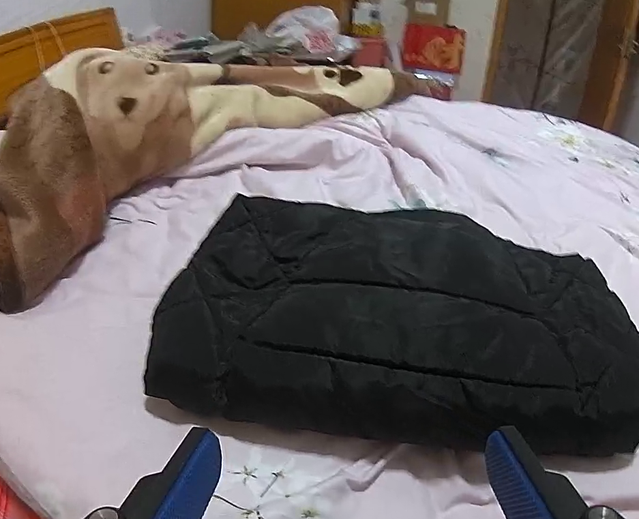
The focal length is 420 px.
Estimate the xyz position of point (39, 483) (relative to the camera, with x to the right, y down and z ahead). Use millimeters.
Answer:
(-261, 187, 278)

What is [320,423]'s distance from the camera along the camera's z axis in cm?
34.1

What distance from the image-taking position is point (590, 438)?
11.68 inches

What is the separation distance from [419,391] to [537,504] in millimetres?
251

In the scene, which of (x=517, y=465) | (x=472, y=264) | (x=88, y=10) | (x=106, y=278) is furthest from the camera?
(x=88, y=10)

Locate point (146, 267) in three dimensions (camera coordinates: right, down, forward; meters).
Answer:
(-0.257, 0.006, 0.588)

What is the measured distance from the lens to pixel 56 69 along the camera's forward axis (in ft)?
2.060

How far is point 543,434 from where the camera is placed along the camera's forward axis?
302 millimetres

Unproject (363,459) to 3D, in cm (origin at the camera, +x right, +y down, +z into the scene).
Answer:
(3.7, 17.5, 33.9)

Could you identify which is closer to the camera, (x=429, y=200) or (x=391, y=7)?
(x=429, y=200)

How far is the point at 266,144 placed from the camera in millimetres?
839

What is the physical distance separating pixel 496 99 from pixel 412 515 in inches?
127.70

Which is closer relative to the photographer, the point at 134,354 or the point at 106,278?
the point at 134,354

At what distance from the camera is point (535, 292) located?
0.393m

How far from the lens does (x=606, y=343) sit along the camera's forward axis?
336 millimetres

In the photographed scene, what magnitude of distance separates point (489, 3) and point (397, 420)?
2952mm

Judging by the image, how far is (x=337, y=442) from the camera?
13.93 inches

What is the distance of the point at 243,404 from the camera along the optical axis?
35.1 cm

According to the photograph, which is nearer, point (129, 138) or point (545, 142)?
point (129, 138)

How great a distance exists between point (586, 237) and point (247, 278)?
59.8 cm

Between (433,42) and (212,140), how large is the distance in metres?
2.224

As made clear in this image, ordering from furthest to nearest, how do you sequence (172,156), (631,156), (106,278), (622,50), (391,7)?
(391,7) → (622,50) → (631,156) → (172,156) → (106,278)

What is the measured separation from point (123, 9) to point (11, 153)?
1.457 metres
